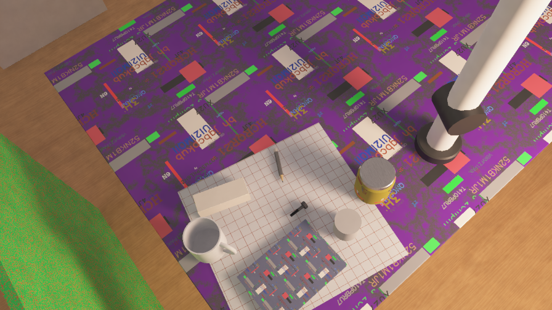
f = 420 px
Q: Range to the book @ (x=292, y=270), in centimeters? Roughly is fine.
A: 97
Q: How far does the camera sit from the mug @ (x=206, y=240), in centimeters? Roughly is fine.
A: 102
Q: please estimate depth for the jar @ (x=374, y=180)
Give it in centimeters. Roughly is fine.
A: 96
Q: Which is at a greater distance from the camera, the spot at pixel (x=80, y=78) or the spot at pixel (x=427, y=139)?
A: spot at pixel (x=80, y=78)
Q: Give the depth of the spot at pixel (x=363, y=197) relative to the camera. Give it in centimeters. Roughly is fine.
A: 102
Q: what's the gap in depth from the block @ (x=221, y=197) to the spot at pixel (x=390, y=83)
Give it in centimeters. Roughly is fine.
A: 17
